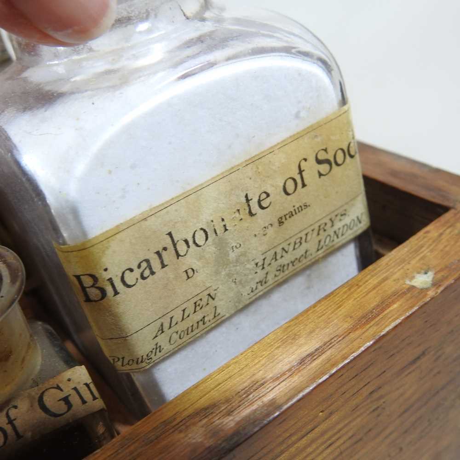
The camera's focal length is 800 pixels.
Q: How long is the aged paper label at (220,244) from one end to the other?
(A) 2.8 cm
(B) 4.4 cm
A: (B) 4.4 cm
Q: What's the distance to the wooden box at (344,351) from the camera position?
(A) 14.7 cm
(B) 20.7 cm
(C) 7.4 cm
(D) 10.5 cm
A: (D) 10.5 cm
